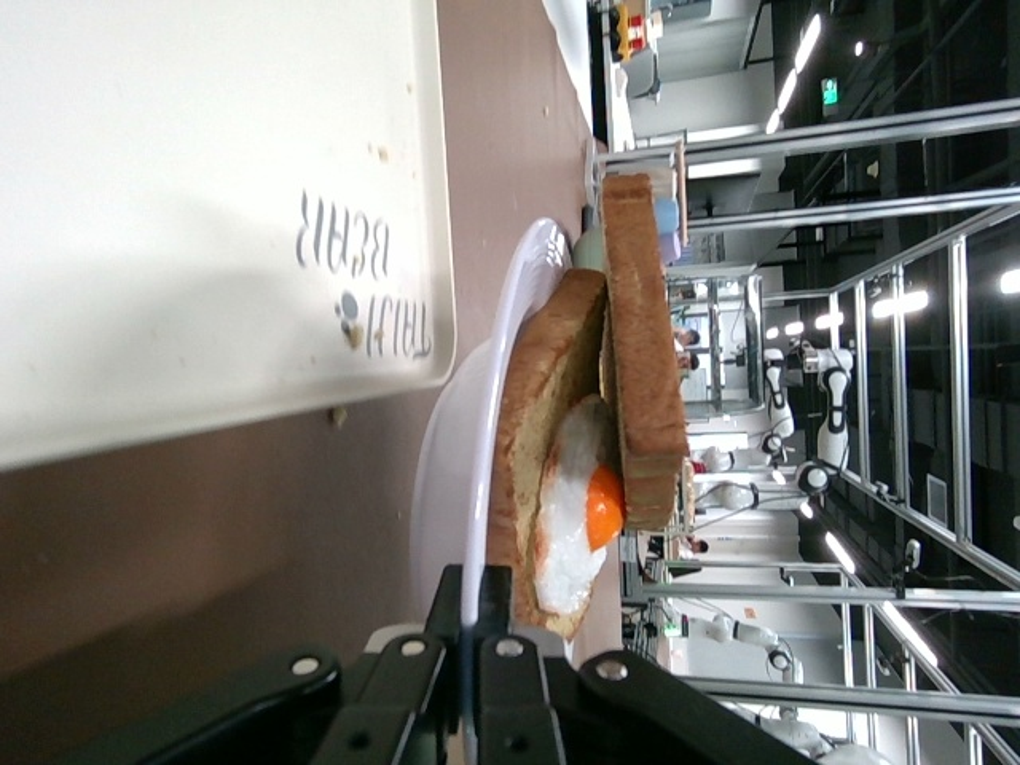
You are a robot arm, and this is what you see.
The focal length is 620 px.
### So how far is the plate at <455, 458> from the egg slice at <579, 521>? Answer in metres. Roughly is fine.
0.05

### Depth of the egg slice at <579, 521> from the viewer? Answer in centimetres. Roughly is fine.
20

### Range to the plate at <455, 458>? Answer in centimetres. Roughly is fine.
17

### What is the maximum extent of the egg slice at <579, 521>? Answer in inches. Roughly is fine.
3

